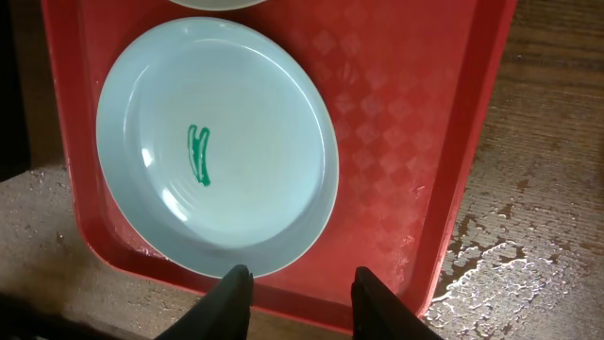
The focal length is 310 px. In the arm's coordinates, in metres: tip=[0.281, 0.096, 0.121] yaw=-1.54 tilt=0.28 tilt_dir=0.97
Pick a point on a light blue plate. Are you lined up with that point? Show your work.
Light blue plate: at (217, 145)
Spot straight below the gripper: (339, 177)
Error right in the image ~ -0.094 m
Error up in the image ~ 0.015 m
Image right, in the arm's axes = (cos(yaw), sin(yaw)) = (cos(-1.54), sin(-1.54)) = (0.031, -1.000)
Image up, in the arm's axes = (-sin(yaw), cos(yaw)) = (1.000, 0.031)
Move = error right * image right + error up * image up = -0.094 * (0.031, -1.000) + 0.015 * (1.000, 0.031) = (0.012, 0.094) m
Goal = tip + move = (0.281, 0.096) + (0.012, 0.094) = (0.293, 0.190) m
Length of the move = sqrt(0.012**2 + 0.094**2) = 0.095 m
Lined up (within 0.02 m)? 0.095 >= 0.02, so no
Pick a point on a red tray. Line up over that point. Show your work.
Red tray: at (397, 57)
Spot straight below the gripper: (339, 177)
Error right in the image ~ 0.031 m
Error up in the image ~ 0.076 m
Image right, in the arm's axes = (cos(yaw), sin(yaw)) = (cos(-1.54), sin(-1.54)) = (0.031, -1.000)
Image up, in the arm's axes = (-sin(yaw), cos(yaw)) = (1.000, 0.031)
Move = error right * image right + error up * image up = 0.031 * (0.031, -1.000) + 0.076 * (1.000, 0.031) = (0.077, -0.029) m
Goal = tip + move = (0.281, 0.096) + (0.077, -0.029) = (0.358, 0.067) m
Length of the move = sqrt(0.077**2 + (-0.029)**2) = 0.082 m
Lined up to begin with (within 0.02 m)? 0.082 >= 0.02, so no
